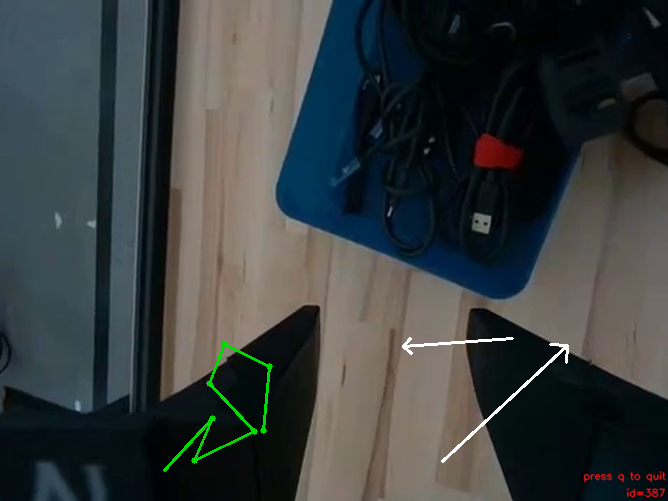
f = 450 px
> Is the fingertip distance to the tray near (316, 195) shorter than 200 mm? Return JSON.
{"answer": false}
